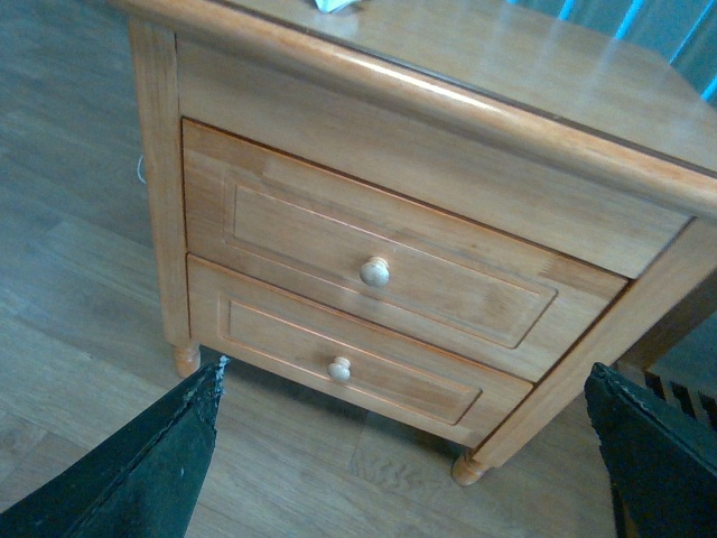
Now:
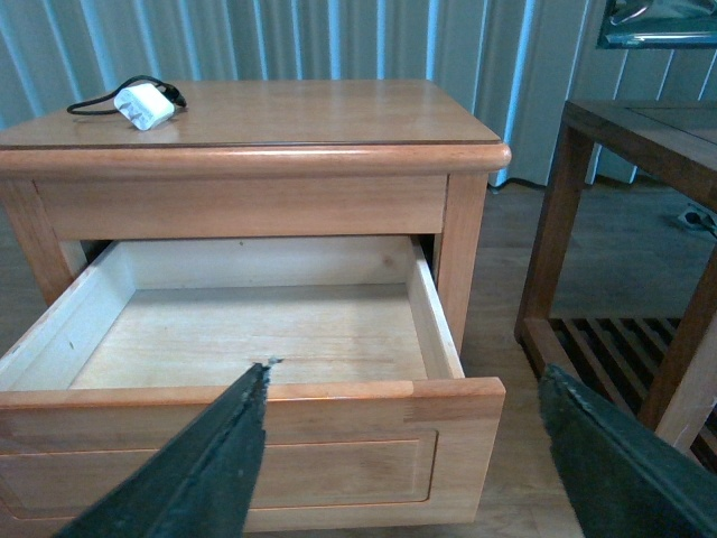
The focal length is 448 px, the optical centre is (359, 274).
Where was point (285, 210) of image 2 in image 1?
[459, 179]
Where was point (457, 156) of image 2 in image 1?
out of view
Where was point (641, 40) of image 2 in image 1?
out of view
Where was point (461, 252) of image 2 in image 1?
[643, 309]
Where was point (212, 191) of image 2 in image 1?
[382, 123]
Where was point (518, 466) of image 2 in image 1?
[554, 517]
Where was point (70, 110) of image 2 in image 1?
out of view
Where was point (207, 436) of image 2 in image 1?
on the gripper
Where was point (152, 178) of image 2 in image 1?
[317, 82]
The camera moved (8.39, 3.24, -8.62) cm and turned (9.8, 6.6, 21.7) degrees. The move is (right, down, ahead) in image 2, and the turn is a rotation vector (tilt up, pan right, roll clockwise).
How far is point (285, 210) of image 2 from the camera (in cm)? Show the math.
In image 1: (459, 179)
Lens distortion: small
With the camera's turn undone = (459, 179) rotated by (-9.8, -6.6, -21.7) degrees = (379, 237)
Disparity in x = 379 - 285 = 94 px
Pixels from centre = 379 - 359 = 20 px
Depth = (focal length × move right - pixels from centre × move ahead) / disparity = (448 × 8.39 - 20 × (-8.62)) / 94 = (3758.72 - (-172.4)) / 94 = 3931.12 / 94 = 41.8 cm
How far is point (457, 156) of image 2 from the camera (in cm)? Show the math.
In image 1: out of view, so can't triangulate
Estimated depth ≈ 38.9 cm
